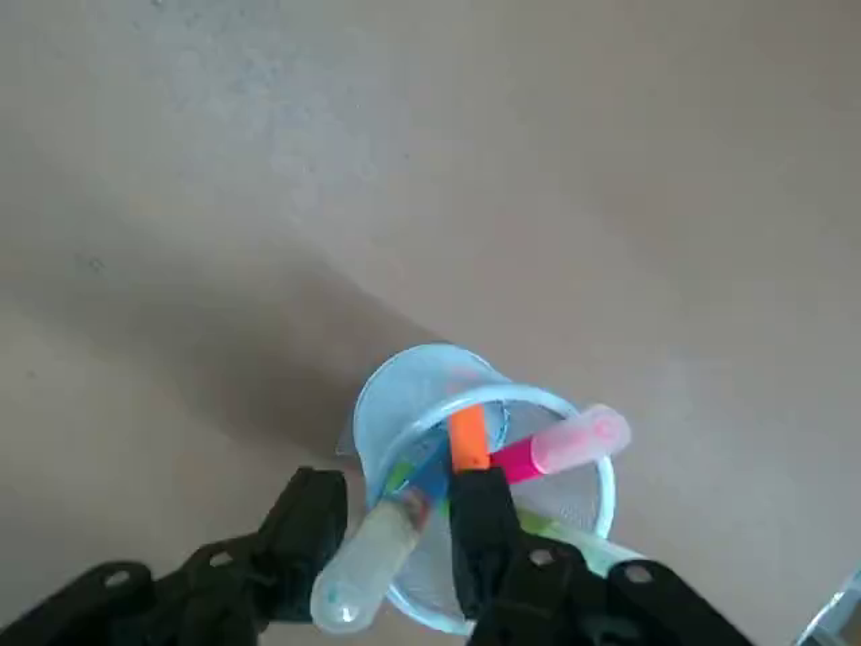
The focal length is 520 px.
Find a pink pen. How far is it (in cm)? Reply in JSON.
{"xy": [567, 442], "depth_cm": 15.3}
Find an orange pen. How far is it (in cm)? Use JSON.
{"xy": [467, 436], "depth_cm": 16.3}
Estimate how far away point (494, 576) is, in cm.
10.6
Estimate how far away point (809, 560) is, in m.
0.342
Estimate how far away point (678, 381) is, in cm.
29.6
